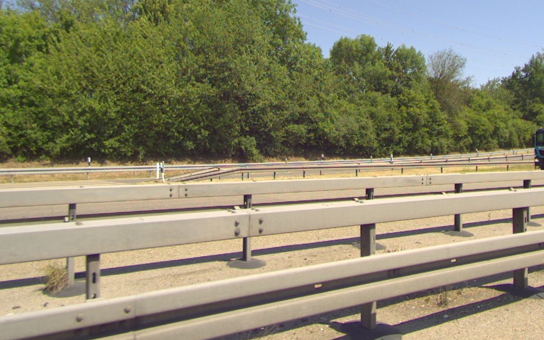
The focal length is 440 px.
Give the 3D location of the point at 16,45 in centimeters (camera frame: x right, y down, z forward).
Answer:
(-1764, -830, 3015)

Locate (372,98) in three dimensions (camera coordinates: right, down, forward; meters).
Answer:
(12.18, -8.36, 52.04)

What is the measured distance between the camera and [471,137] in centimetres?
6269

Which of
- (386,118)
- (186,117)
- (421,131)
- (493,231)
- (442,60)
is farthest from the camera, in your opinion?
(442,60)

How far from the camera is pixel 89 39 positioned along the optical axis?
30112 mm

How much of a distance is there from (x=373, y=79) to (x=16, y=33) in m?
38.5

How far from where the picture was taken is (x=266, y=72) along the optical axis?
41.8 metres

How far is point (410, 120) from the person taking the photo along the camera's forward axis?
53.3 meters

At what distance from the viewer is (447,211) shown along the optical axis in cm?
380

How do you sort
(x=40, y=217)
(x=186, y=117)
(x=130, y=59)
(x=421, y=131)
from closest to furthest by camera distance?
(x=40, y=217) < (x=130, y=59) < (x=186, y=117) < (x=421, y=131)

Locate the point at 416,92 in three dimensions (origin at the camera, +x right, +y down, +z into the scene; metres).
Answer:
(17.93, -9.17, 53.15)

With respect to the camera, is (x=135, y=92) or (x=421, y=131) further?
(x=421, y=131)

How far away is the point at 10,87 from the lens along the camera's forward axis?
28.6 meters

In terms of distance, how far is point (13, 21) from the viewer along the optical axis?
98.6 feet

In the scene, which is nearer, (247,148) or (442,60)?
(247,148)

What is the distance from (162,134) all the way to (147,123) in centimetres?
220

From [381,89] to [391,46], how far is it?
5599 mm

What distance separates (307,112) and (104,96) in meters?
20.9

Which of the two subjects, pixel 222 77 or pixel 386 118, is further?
pixel 386 118

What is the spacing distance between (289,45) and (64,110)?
2303 cm

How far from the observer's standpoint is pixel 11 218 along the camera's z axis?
9.32 meters

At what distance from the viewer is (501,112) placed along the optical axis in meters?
69.1

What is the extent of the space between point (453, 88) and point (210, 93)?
3765 cm
